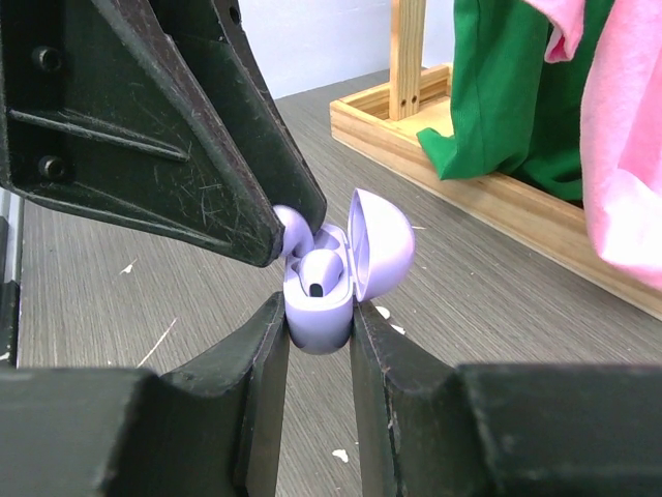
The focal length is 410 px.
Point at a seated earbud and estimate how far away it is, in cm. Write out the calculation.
Position in the image: (321, 268)
Opposite edges: (317, 250), (325, 295)
Size in pixels = √((325 − 317)² + (295 − 250)²) = 46 px
True size ≈ 1.4 cm
Distance from the camera = focal length × true size ÷ size in pixels = 410 × 1.4 ÷ 46 = 12.5 cm
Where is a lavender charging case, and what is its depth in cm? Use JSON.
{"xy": [375, 251], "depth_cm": 11.2}
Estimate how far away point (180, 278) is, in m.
0.388
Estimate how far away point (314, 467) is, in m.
0.250
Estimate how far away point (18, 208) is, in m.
0.503
